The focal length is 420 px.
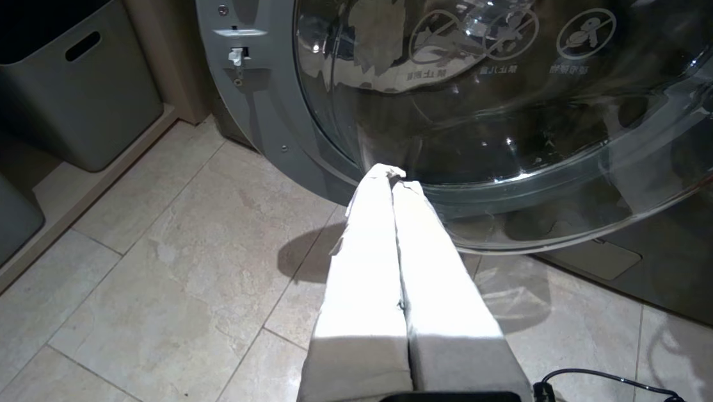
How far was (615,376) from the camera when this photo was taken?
772 mm

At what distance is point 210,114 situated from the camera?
107.7 centimetres

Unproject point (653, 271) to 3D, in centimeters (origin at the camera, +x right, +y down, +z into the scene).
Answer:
(54.8, 13.0, 77.2)

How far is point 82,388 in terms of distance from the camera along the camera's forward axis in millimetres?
732

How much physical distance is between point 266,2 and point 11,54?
829mm

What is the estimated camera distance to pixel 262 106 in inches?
14.54

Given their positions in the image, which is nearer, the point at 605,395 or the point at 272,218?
the point at 605,395

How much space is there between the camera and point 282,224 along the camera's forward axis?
920 mm

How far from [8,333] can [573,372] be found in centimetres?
107.7

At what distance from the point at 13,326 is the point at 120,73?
544 millimetres

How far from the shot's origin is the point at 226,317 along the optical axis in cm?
80.6

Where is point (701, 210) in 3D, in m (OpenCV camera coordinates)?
(0.525, 0.015, 0.638)

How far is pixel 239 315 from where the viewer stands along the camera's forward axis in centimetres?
80.8

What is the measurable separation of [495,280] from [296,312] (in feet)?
1.36

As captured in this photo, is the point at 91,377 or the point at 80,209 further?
the point at 80,209

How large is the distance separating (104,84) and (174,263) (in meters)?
0.39

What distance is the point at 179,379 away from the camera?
0.74 m

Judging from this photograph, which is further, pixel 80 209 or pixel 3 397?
pixel 80 209

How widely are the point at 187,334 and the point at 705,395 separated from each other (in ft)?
3.18

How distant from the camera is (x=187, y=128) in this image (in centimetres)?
105.7

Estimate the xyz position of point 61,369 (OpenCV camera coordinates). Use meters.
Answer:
(-0.542, 0.310, 0.750)
